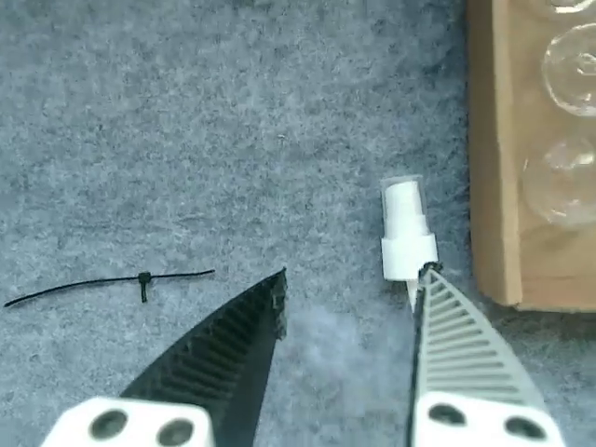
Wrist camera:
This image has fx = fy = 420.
the depth at pixel (549, 314)? A rough figure will do.
The camera is 18 centimetres from pixel (549, 314).
How far back from the lens is pixel (13, 153)? A rough figure will do.
21 centimetres from the camera.
Tell me how far it is between pixel (133, 201) and pixel (549, 314). A rough figure will do.
Looks like 19 centimetres.
Estimate the camera's range to pixel (133, 201). A rough figure will do.
Around 20 centimetres.
